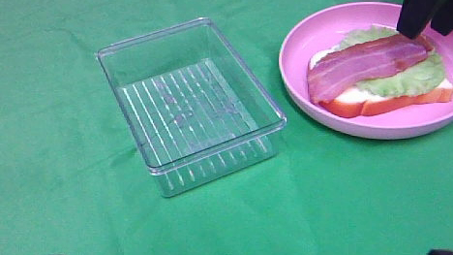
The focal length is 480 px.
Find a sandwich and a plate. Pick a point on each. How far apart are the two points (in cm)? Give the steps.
Sandwich: pixel (379, 71), depth ≈ 49.8 cm
Plate: pixel (323, 27), depth ≈ 57.3 cm
Offset across the image ≈ 8.1 cm
Depth offset = 57.3 − 49.8 = 7.5 cm
Distance = √(offset across the image² + depth offset²) = √(8.1² + 7.5²) = 11.0 cm
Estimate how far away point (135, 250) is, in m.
0.406
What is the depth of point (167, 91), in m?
0.535
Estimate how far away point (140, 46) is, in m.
0.523
